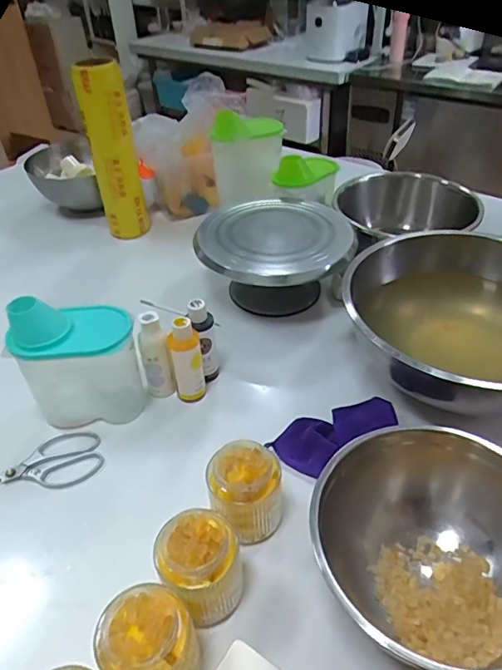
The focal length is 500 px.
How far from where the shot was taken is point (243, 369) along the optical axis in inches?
34.96

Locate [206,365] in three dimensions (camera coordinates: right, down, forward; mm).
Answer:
(-73, 50, 818)

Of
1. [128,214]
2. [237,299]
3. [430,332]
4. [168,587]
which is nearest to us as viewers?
[168,587]

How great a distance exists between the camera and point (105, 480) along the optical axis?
73.0 cm

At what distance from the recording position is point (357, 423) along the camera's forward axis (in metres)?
0.73

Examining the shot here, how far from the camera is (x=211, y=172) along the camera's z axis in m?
1.36

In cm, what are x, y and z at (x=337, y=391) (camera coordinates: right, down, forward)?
(15.0, 9.9, 87.4)

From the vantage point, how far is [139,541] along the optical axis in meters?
0.73

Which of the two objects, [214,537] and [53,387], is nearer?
[214,537]

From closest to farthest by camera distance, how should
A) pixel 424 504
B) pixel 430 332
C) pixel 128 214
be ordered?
pixel 424 504 → pixel 430 332 → pixel 128 214

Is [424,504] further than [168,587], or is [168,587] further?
[424,504]

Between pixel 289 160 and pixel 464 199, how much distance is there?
409 millimetres

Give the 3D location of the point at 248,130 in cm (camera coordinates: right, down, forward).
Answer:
(-0.7, -47.8, 117.2)

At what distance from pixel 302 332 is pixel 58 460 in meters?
0.47

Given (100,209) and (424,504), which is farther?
(100,209)

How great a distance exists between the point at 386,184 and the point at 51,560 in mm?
973

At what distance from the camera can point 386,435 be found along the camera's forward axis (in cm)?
59.1

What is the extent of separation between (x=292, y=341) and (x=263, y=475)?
15.53 inches

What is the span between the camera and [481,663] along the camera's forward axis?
479 mm

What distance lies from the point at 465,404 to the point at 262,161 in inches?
27.59

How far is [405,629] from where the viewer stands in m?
0.53

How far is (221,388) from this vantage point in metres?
0.84

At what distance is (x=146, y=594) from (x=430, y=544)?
0.34m
